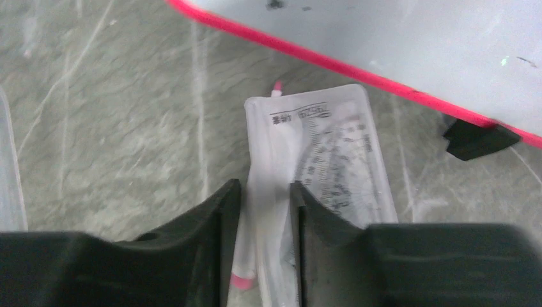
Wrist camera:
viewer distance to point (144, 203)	15.1 centimetres.
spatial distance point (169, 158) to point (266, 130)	5.6 centimetres.
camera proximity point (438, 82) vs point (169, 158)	Point (438, 82).
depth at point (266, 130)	15.1 centimetres.
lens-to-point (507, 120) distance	12.7 centimetres.
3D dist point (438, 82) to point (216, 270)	11.8 centimetres.
